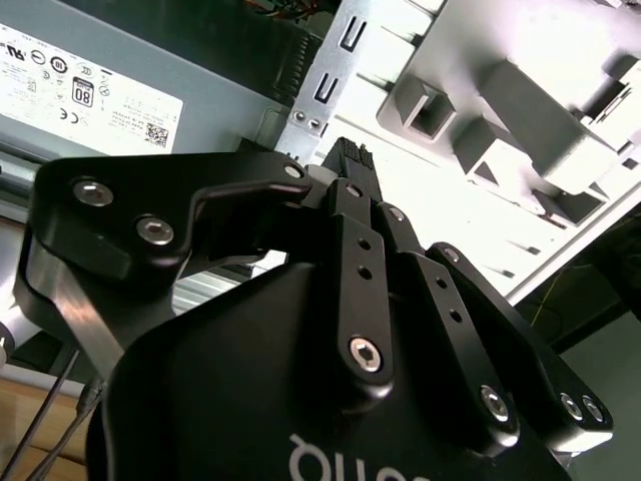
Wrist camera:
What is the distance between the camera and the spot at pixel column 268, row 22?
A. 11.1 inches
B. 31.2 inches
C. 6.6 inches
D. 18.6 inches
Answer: A
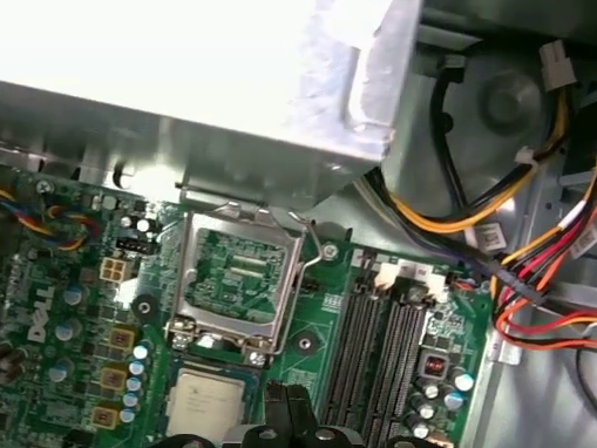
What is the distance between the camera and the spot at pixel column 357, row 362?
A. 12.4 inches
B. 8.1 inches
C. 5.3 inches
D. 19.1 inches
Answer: B
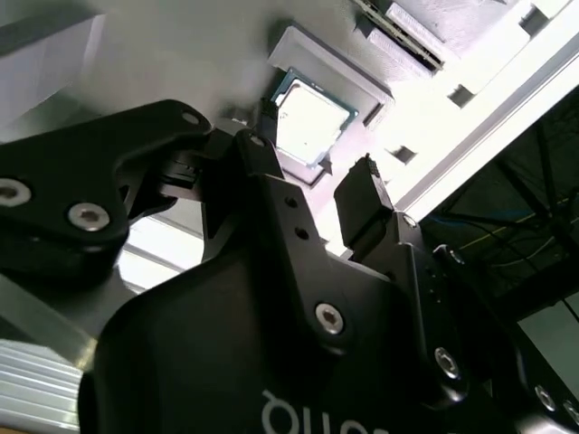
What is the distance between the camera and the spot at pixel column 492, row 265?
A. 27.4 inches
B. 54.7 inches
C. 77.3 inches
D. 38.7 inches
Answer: B
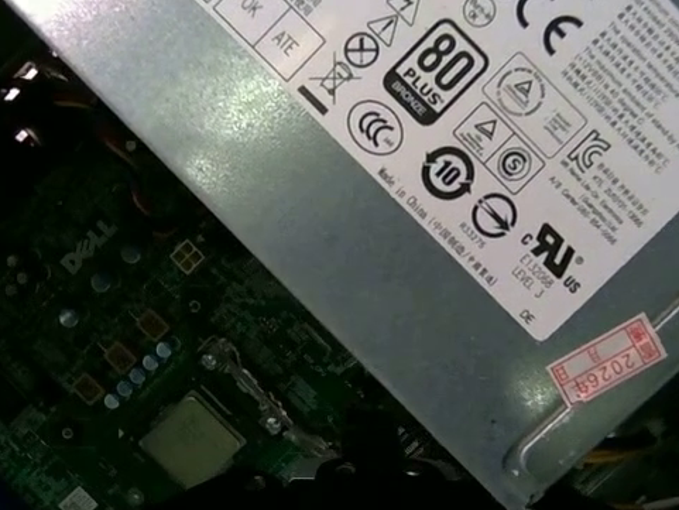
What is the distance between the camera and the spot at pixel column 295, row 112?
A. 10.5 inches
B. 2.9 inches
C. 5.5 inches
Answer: B
